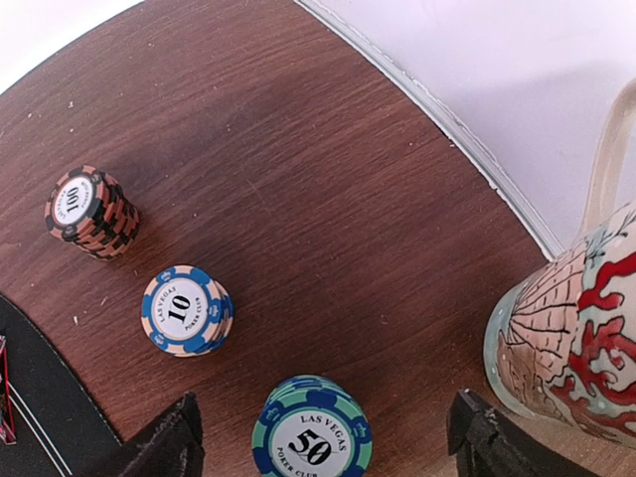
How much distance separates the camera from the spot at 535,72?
Depth: 16.7 centimetres.

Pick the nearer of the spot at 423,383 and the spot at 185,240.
Looks like the spot at 423,383.

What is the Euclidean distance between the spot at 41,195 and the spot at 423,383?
27.3 centimetres or so.

